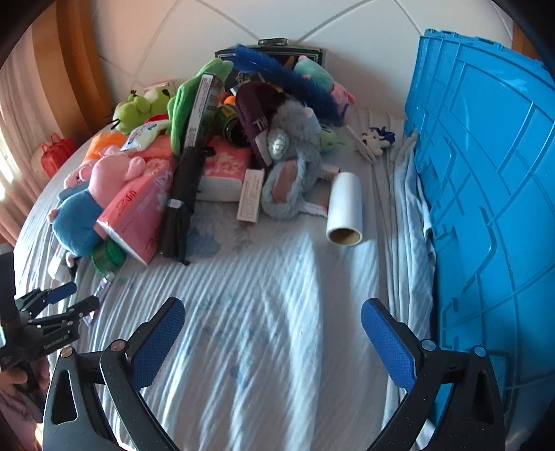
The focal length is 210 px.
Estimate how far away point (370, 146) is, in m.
0.354
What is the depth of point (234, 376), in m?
0.183
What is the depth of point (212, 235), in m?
0.281
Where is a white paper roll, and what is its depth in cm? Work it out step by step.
Location: (342, 207)
Edges: (328, 208), (362, 209)
Span in the image = √((362 − 328)² + (209 − 208)²) = 34 px
Physical span ≈ 4.3 cm
Depth = focal length × physical span / span in the image = 210 × 4.3 / 34 = 26.6 cm
